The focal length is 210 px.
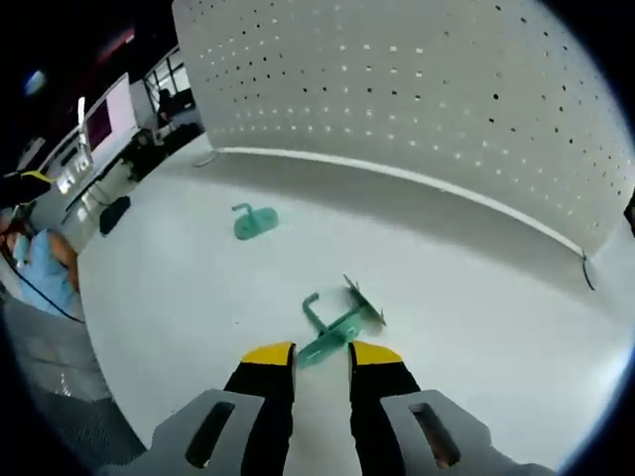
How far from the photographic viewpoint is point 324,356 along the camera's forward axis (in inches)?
4.77

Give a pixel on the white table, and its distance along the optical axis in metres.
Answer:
(178, 297), 0.158 metres

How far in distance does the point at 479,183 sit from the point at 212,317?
11.64 inches

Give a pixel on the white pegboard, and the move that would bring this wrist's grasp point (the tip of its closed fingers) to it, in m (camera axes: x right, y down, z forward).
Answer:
(417, 108), offset (0.084, -0.191, 0.033)

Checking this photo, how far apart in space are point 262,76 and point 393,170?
0.209 meters

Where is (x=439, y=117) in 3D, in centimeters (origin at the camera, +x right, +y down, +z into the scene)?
(11.6, -12.6, 15.5)

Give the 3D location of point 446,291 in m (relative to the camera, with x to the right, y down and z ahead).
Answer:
(0.097, 0.035, 0.138)

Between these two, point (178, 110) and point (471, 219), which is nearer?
point (471, 219)

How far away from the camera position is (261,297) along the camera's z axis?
0.154 metres

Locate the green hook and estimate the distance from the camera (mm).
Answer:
(338, 323), 131 mm

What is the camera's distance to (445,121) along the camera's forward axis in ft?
0.506

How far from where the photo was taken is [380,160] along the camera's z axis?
0.755 feet

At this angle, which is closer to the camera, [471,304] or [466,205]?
[471,304]

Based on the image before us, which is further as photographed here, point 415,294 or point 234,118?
point 234,118

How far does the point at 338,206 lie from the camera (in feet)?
0.683

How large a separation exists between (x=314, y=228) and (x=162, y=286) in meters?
0.168

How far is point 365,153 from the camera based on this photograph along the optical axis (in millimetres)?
233

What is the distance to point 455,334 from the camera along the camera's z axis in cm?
11.6

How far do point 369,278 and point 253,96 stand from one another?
0.910ft

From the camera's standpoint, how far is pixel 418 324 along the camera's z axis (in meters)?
0.127
